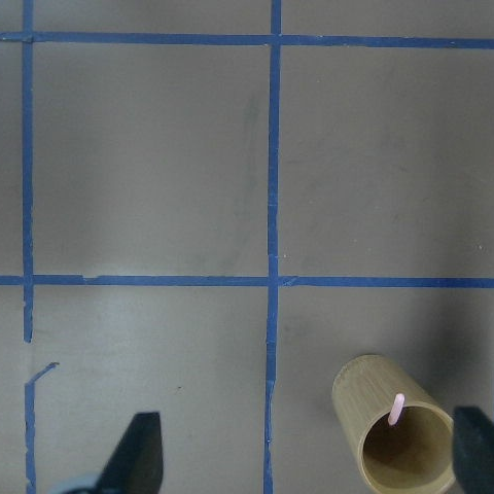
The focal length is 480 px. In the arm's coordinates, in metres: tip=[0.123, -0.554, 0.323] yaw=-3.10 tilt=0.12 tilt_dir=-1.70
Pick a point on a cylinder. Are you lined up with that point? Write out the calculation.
Cylinder: pixel (404, 457)
Where the gripper would land: (275, 306)
Offset right in the picture ≈ 0.111 m
Offset up in the picture ≈ -0.133 m
Picture right, in the arm's axes = (cos(yaw), sin(yaw)) = (cos(-3.10), sin(-3.10)) = (-0.999, -0.042)
Picture up, in the arm's axes = (-sin(yaw), cos(yaw)) = (0.042, -0.999)
Move = offset right · picture right + offset up · picture up = 0.111 · (-0.999, -0.042) + (-0.133) · (0.042, -0.999) = (-0.116, 0.128) m
Target = tip + move = (0.123, -0.554) + (-0.116, 0.128) = (0.007, -0.426) m
Length of the move = √((-0.116)² + 0.128²) = 0.173 m
Lined up (within 0.02 m)? 0.173 ≥ 0.02, so no
